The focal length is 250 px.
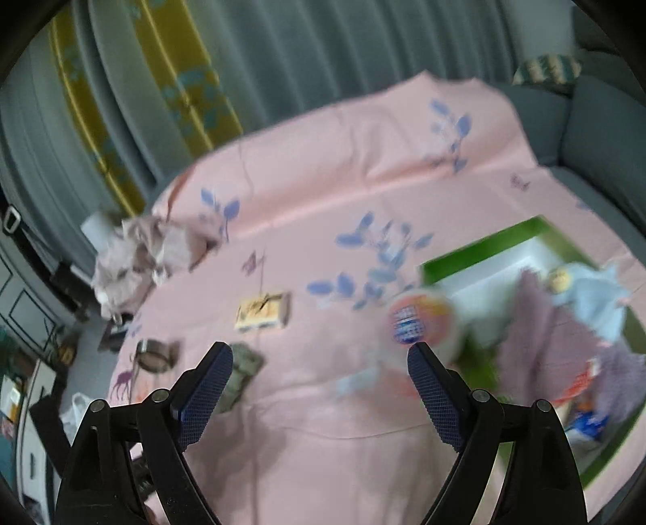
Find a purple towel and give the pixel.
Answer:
[537, 323]

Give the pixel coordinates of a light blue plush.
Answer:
(594, 299)

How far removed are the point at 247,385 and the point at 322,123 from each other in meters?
0.534

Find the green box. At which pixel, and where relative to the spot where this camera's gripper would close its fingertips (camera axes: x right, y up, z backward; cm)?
(485, 246), offset (18.6, 7.0, -10.9)

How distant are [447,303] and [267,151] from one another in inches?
20.00

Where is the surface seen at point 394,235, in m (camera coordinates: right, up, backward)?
(0.121, 0.066, -0.391)

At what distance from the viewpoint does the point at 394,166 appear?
0.500m

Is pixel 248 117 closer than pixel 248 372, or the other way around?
pixel 248 372

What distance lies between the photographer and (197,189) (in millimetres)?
542

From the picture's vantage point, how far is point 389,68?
688 millimetres

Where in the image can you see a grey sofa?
(606, 133)

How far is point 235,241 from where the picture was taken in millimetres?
558

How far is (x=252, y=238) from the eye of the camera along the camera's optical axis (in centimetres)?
54.2

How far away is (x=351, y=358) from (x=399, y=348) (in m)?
0.128

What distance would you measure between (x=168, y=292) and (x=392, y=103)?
2.238ft

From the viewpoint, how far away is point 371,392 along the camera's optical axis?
0.237 m

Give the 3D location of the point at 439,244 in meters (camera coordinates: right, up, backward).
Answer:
(0.178, 0.047, -0.343)

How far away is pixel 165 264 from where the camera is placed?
1.754 feet

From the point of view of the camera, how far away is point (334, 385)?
256 mm

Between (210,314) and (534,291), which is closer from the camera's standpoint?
(534,291)

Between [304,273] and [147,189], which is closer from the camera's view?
[304,273]
